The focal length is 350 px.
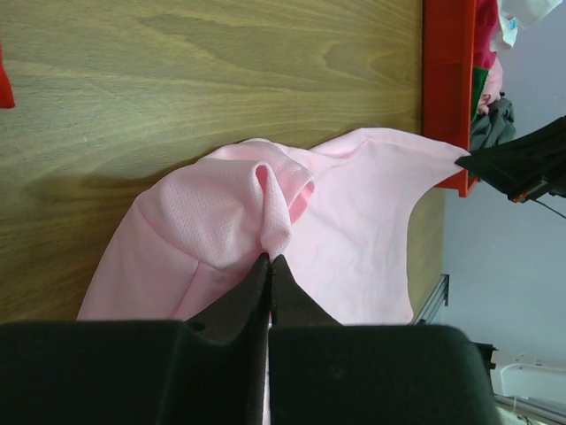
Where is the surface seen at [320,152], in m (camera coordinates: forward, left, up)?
(0.325, -0.033, 0.060)

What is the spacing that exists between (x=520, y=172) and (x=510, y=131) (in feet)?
1.015

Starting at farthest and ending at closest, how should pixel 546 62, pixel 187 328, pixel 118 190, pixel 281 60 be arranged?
pixel 546 62 → pixel 281 60 → pixel 118 190 → pixel 187 328

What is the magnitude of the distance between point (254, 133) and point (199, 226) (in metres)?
0.125

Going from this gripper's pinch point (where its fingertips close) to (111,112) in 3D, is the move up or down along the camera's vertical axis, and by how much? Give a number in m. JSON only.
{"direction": "up", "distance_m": 0.070}

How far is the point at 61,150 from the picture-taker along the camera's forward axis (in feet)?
0.508

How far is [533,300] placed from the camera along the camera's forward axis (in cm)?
79.8

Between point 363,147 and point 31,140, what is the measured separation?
32.5 cm

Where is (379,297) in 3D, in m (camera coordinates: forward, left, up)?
(0.513, -0.140, -0.119)

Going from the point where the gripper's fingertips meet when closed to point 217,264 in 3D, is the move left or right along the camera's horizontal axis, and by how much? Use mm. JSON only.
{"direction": "left", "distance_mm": 22}

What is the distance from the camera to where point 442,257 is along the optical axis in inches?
33.82

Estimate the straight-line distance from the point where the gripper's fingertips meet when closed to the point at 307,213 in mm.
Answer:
178

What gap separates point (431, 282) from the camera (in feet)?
2.600

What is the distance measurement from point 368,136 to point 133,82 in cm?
28.3

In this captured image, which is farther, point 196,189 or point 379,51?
point 379,51

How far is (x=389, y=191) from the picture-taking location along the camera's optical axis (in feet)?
1.582

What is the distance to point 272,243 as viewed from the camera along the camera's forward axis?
14.9 centimetres

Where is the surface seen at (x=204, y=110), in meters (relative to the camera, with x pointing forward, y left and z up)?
(0.218, 0.051, 0.067)

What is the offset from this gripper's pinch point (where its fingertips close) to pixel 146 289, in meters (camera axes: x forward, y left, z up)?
(0.008, 0.057, -0.015)

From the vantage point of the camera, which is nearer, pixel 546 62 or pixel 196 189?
pixel 196 189

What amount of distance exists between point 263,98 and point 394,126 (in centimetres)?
29.2

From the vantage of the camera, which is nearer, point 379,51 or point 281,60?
point 281,60

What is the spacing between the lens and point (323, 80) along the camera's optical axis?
1.071 ft

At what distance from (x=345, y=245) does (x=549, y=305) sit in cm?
67.8

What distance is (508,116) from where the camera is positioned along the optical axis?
671 millimetres

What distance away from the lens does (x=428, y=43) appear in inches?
21.67

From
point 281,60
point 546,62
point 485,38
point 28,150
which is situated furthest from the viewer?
point 546,62
